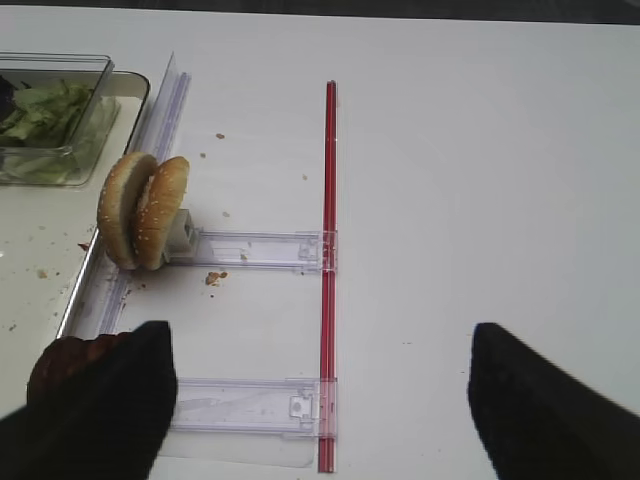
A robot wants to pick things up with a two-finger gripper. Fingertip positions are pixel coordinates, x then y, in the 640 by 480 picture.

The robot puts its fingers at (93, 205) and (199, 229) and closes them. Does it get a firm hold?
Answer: Yes

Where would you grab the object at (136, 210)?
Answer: [[88, 234], [200, 172]]

